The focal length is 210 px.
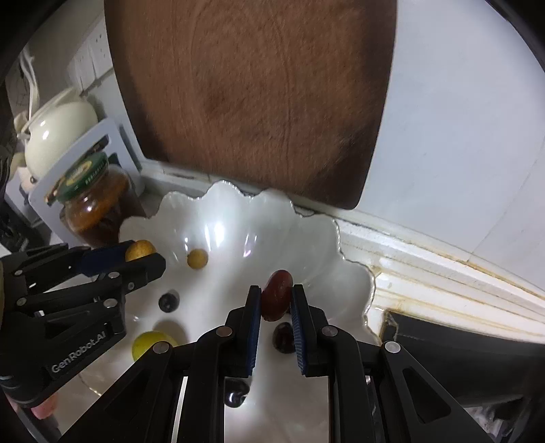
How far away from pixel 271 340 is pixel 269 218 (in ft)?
0.40

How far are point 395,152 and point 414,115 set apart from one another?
3.6 cm

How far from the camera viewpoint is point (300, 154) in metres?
0.14

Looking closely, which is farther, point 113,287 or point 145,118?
point 145,118

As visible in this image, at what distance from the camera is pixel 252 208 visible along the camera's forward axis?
0.22 metres

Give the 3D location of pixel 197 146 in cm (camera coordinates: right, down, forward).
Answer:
(-7.4, -8.3, 17.8)

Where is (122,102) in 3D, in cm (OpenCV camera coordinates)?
(-23.0, -19.7, 20.4)

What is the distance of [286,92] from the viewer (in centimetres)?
10.8

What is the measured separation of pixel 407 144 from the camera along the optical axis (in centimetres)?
12.5

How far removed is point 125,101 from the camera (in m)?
0.16

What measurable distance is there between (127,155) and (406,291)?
1.500 feet

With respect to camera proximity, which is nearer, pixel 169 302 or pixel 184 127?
pixel 184 127

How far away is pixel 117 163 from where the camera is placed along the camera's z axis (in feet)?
0.85

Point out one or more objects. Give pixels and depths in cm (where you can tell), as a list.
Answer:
- white scalloped bowl (326, 258): 18.9 cm
- blueberry (169, 301): 19.7 cm
- dark cherry (283, 336): 16.7 cm
- small yellow fruit (197, 258): 22.7 cm
- red oblong fruit (277, 298): 11.5 cm
- white teapot (57, 133)

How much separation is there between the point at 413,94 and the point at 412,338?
0.23m

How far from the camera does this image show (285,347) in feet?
0.54

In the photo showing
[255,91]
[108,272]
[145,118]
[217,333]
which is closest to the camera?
[217,333]

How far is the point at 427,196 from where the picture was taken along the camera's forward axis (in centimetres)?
14.8
